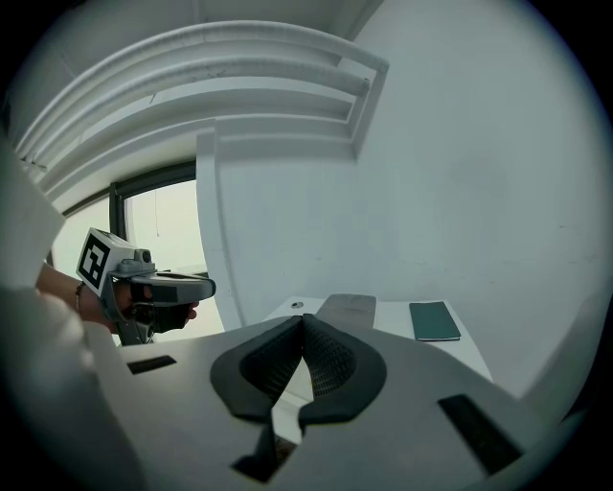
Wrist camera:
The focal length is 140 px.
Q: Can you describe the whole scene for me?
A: A wide, rounded view looks past a pair of dark gripper fingers towards a white surface with a dark green rectangular item and a greyish flat piece on it. On the left, a hand holds a device with a black-and-white marker in front of a bright window. White pipes run along the upper part of the pale wall.
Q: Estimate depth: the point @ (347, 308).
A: roughly 19.1 in
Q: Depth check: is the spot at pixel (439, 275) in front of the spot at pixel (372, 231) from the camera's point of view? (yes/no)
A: yes
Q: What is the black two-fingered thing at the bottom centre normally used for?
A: Gripping and picking up objects
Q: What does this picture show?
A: A fisheye view past a gripper's black fingers towards a white table against a plain wall, with a person's hand holding another device on the left.
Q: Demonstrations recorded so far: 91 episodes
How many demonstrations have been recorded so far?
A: 91 episodes
